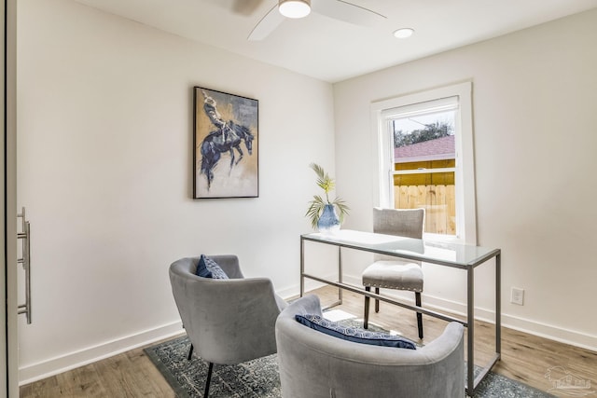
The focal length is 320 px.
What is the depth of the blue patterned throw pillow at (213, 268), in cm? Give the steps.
Edges: (196, 266), (228, 277)
Real size ≈ 20.0 cm
Apparent size = √((228 - 196)² + (277 - 266)²) = 34 px
Distance from the camera = focal length × real size / apparent size = 320 × 20.0 / 34 = 188.2 cm
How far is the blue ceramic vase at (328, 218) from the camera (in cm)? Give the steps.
Edges: (328, 203), (328, 233)
Real size ≈ 27.8 cm
Apparent size = 233 - 203 = 30 px
Distance from the camera = focal length × real size / apparent size = 320 × 27.8 / 30 = 296.5 cm
